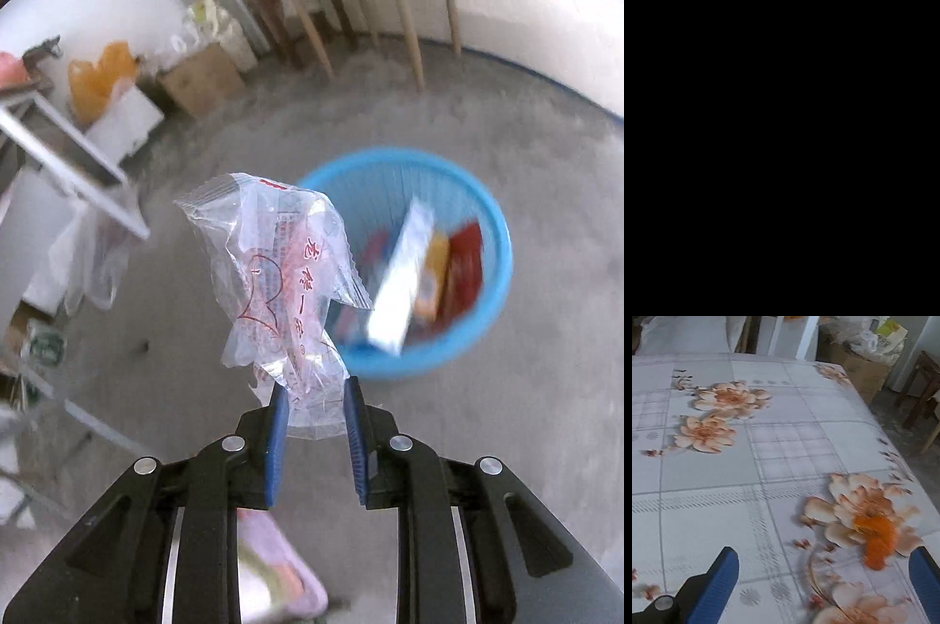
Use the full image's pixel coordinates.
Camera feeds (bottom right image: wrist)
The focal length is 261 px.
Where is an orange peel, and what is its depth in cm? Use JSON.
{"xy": [878, 535], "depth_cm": 23.8}
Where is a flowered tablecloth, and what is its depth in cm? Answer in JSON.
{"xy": [660, 464], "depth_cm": 22.9}
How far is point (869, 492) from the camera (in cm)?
29.3
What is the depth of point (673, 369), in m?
0.354
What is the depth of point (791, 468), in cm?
28.3
